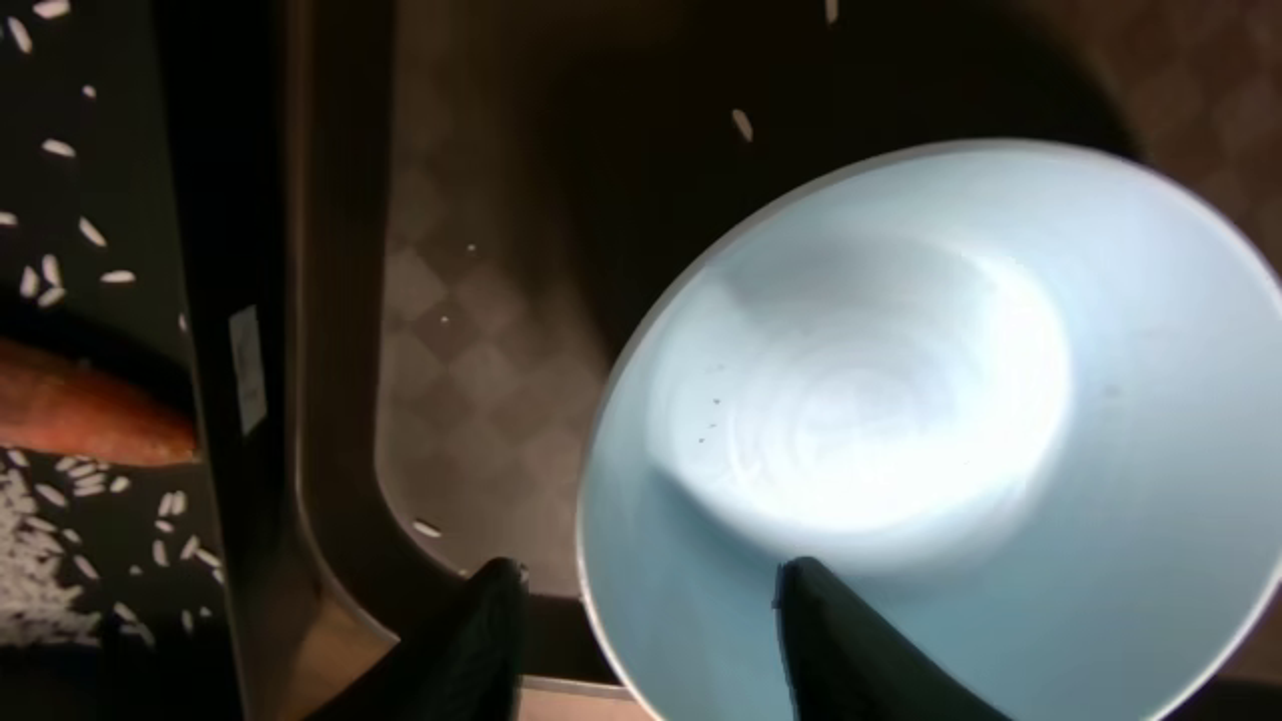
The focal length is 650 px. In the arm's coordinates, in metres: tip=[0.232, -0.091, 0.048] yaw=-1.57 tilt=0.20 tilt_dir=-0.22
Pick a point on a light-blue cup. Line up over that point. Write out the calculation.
Light-blue cup: at (946, 397)
Going straight down, the gripper lands at: (633, 492)
Offset right in the image: about 0.071 m
Offset up in the image: about 0.012 m
Image right, in the arm's axes = (cos(yaw), sin(yaw)) = (cos(-1.57), sin(-1.57)) = (0.001, -1.000)
Image up, in the arm's axes = (-sin(yaw), cos(yaw)) = (1.000, 0.001)
Move = offset right * image right + offset up * image up = 0.071 * (0.001, -1.000) + 0.012 * (1.000, 0.001) = (0.012, -0.071) m
New position = tip + move = (0.232, -0.091) + (0.012, -0.071) = (0.244, -0.162) m
Distance to move = sqrt(0.012^2 + (-0.071)^2) = 0.072 m
Lined up before moving (within 0.02 m)? 0.072 >= 0.02, so no
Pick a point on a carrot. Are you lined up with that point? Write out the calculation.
Carrot: at (73, 413)
Going straight down, the gripper lands at: (633, 492)
Offset right in the image: about -0.110 m
Offset up in the image: about 0.013 m
Image right, in the arm's axes = (cos(yaw), sin(yaw)) = (cos(-1.57), sin(-1.57)) = (0.001, -1.000)
Image up, in the arm's axes = (-sin(yaw), cos(yaw)) = (1.000, 0.001)
Move = offset right * image right + offset up * image up = -0.110 * (0.001, -1.000) + 0.013 * (1.000, 0.001) = (0.013, 0.110) m
New position = tip + move = (0.232, -0.091) + (0.013, 0.110) = (0.245, 0.019) m
Distance to move = sqrt(0.013^2 + 0.110^2) = 0.111 m
Lined up (within 0.02 m)? 0.111 >= 0.02, so no
